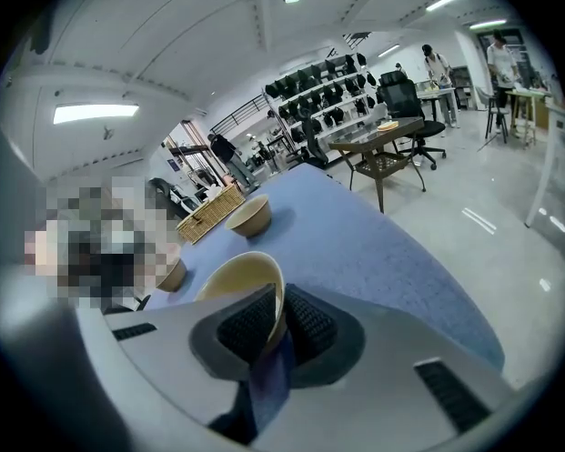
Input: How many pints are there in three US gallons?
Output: 24 pints
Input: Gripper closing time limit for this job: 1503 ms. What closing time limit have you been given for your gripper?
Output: 1503 ms
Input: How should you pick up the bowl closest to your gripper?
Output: Grip its rim gently, keeping it level.
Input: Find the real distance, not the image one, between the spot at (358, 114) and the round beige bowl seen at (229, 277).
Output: 125.0 inches
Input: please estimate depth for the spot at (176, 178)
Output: 134.2 inches
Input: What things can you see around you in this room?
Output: Bowls, a basket, tables, office chairs, shelves, people and ceiling lights.
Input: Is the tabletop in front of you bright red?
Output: No, the tabletop is blue.
